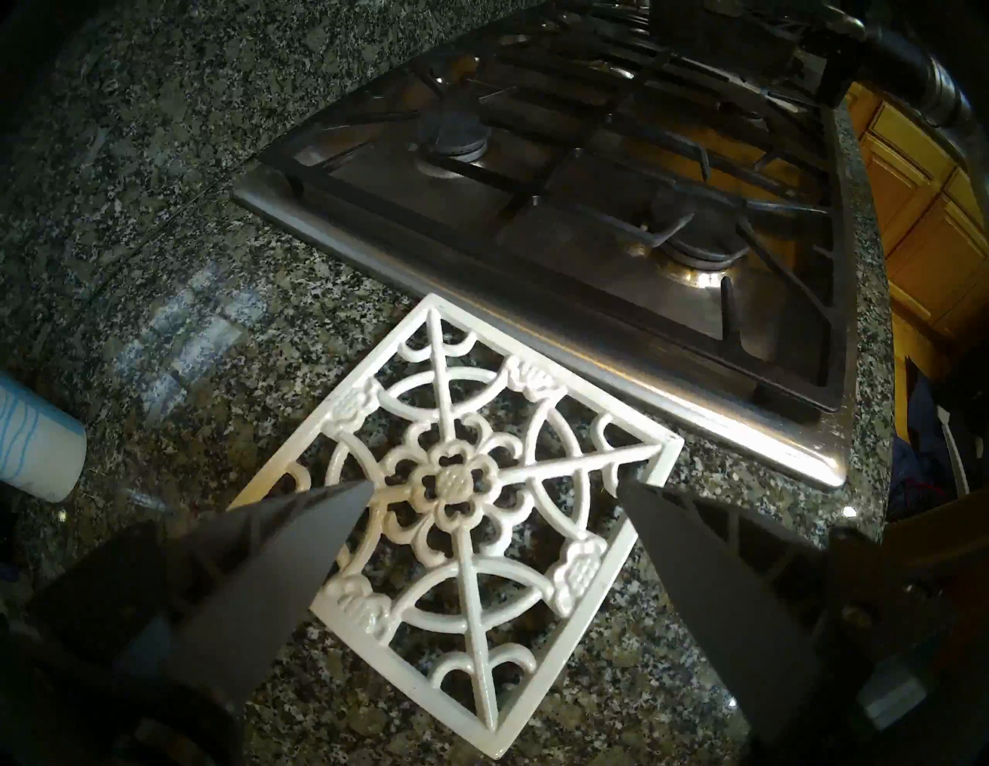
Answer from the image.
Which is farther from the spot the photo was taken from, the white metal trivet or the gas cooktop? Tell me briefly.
The gas cooktop is further away.

